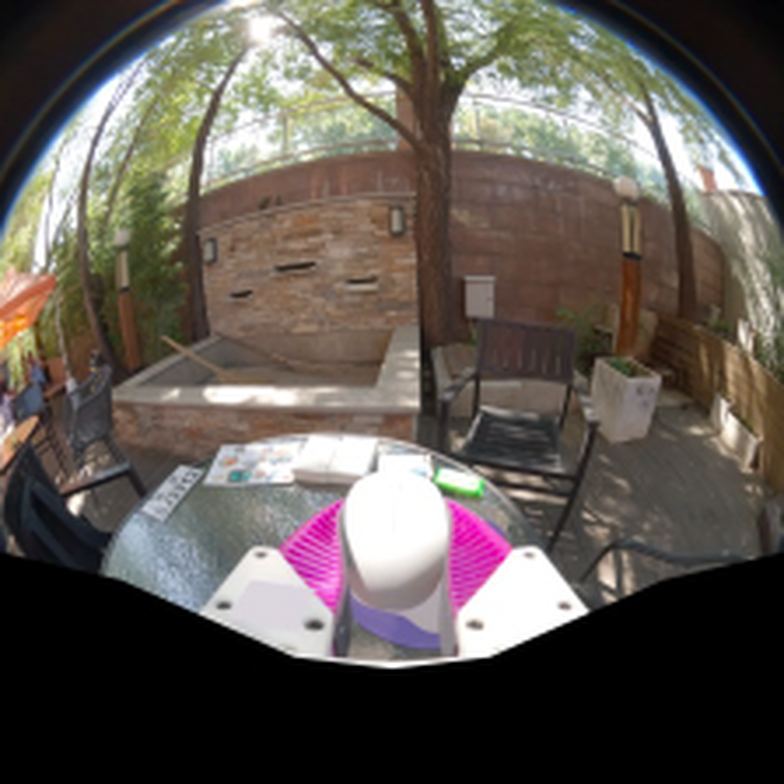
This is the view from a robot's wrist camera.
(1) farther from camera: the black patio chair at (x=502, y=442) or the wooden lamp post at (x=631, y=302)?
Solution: The wooden lamp post is farther.
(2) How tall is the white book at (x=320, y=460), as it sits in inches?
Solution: It stands 1.3 in high.
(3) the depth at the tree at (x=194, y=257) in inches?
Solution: Close to 114.9 in.
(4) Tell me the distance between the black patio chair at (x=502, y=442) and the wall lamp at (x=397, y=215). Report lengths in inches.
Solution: Somewhere around 95.6 in.
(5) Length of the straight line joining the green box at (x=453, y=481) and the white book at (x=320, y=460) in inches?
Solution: Best guess: 10.4 in.
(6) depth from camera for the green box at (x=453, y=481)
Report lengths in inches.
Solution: I'd estimate 21.1 in.
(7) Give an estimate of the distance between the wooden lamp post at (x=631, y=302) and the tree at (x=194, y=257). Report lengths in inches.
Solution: My estimate is 183.4 in.
